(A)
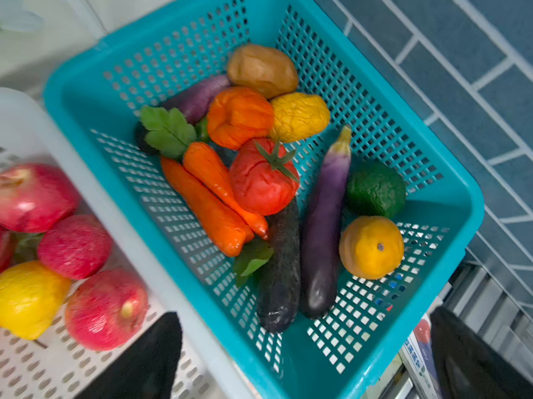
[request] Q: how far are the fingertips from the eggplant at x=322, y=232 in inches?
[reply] 8.1 inches
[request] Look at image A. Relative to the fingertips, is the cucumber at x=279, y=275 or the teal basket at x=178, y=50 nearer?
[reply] the cucumber
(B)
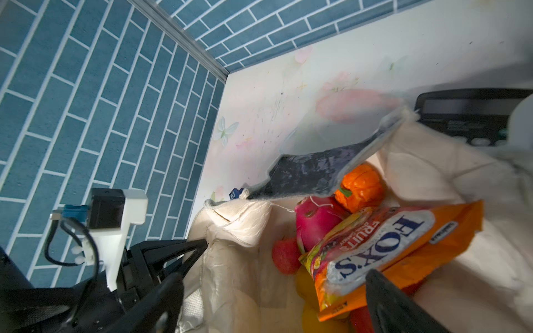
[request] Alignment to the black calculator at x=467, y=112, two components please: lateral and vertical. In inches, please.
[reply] 10.8 inches right, 1.7 inches up
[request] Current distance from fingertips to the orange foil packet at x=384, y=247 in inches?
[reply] 3.7 inches
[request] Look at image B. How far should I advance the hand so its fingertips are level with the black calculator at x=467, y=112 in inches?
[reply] 8.0 inches
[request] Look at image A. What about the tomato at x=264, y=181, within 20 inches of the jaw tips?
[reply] yes
